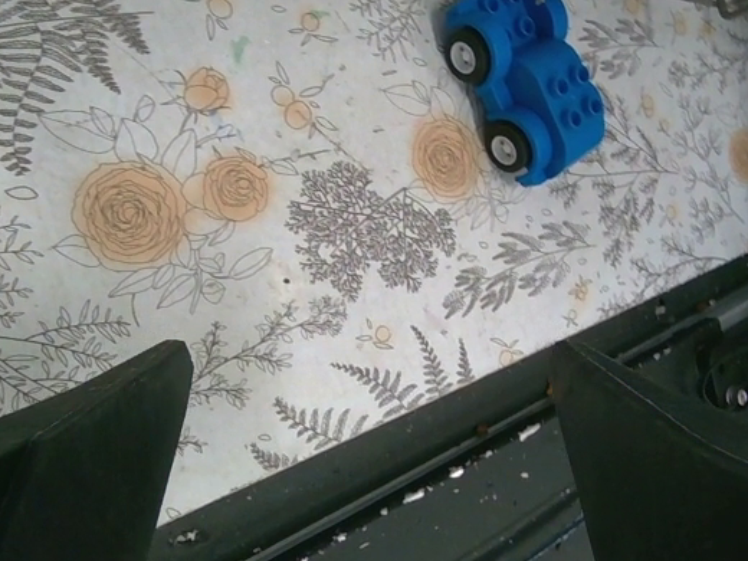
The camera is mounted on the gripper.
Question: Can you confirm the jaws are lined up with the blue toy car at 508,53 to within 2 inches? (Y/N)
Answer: N.

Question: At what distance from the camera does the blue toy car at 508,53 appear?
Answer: Approx. 11.2 inches.

